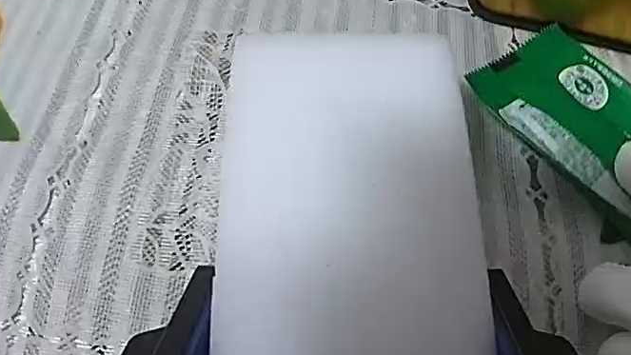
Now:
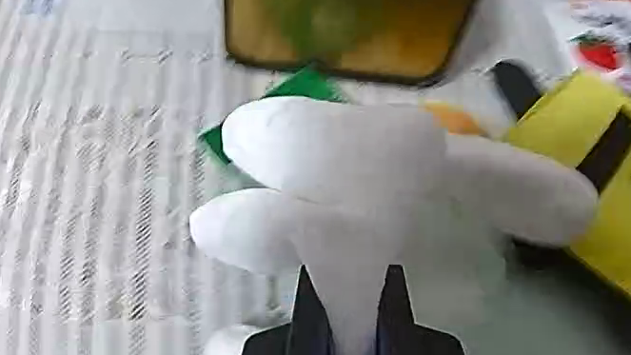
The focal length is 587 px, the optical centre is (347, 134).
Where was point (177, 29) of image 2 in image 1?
out of view
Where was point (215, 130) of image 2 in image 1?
[474, 76]
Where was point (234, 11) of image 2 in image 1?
out of view
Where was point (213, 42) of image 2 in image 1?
out of view
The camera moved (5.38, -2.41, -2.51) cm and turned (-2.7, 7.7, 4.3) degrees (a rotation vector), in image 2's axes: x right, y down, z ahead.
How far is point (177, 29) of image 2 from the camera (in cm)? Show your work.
Same point in image 1: out of view, so can't triangulate
Depth by eye ≈ 21.4 cm
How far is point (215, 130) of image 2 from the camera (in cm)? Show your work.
Same point in image 1: (474, 76)
Lens distortion: small
With the camera's turn undone = (474, 76) rotated by (2.7, -7.7, -4.3) degrees = (388, 43)
Disparity in x = 388 - 215 = 173 px
Pixels from centre = 388 - 347 = 41 px
Depth = (focal length × move right - pixels from centre × move ahead) / disparity = (587 × 5.38 - 41 × (-2.51)) / 173 = (3158.06 - (-102.91)) / 173 = 3260.97 / 173 = 18.8 cm
